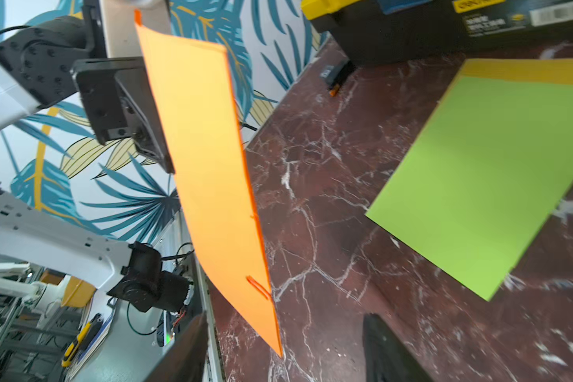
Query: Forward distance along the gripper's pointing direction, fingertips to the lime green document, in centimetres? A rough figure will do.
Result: About 17 cm.
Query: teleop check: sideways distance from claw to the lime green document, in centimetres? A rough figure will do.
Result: 21 cm to the right.
